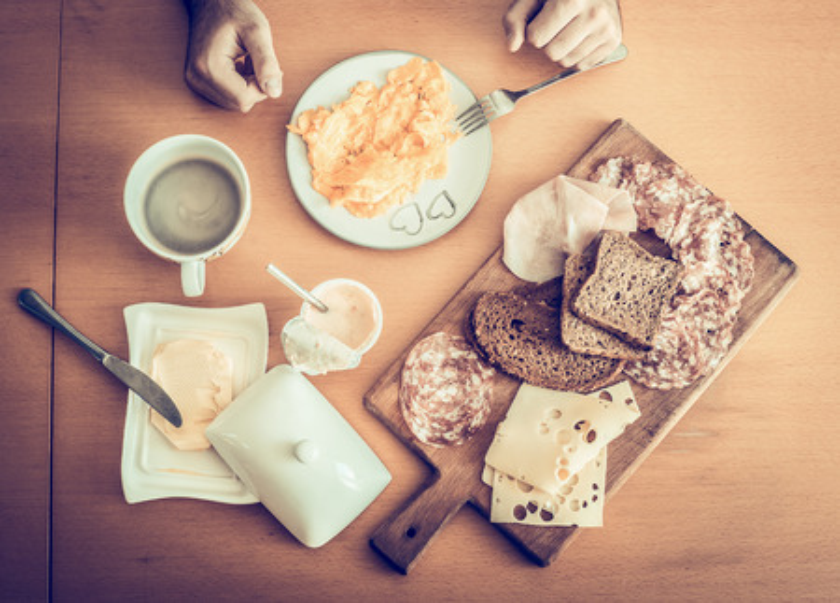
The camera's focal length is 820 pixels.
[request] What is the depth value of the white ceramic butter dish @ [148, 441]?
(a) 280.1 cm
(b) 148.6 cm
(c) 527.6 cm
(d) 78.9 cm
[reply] d
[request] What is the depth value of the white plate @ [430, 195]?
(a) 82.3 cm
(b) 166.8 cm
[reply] a
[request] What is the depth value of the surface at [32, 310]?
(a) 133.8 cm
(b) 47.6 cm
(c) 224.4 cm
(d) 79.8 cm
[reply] d
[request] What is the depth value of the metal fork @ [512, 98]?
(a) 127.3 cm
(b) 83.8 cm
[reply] b
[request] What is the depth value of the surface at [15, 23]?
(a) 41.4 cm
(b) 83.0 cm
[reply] b
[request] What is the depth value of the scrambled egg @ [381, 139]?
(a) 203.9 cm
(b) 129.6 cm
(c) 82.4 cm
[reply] c
